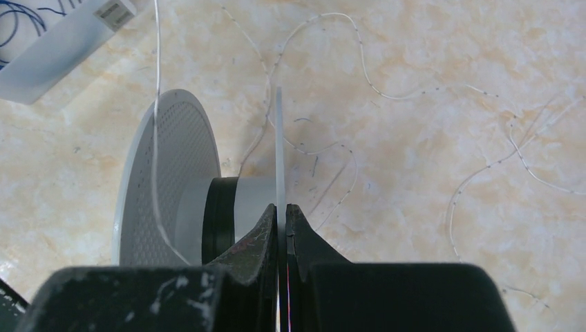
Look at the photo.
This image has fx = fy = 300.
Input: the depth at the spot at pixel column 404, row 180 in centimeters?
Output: Depth: 34.5 cm.
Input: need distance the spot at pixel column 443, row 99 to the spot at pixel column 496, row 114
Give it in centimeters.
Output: About 6.5 cm apart.
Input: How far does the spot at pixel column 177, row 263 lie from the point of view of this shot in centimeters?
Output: It's 16.1 cm away.
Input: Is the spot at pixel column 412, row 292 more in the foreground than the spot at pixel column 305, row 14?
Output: Yes
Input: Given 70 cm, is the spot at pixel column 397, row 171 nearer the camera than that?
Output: Yes
